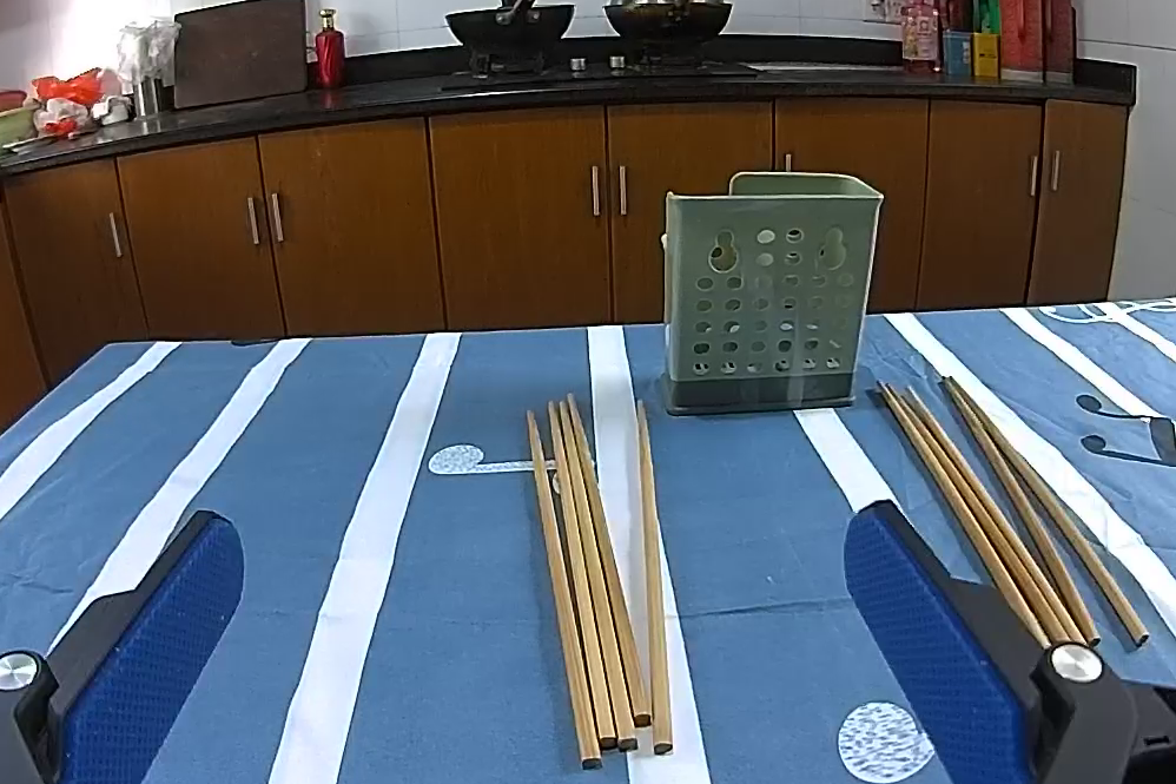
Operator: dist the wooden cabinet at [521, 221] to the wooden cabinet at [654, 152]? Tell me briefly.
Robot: About 31.9 centimetres apart.
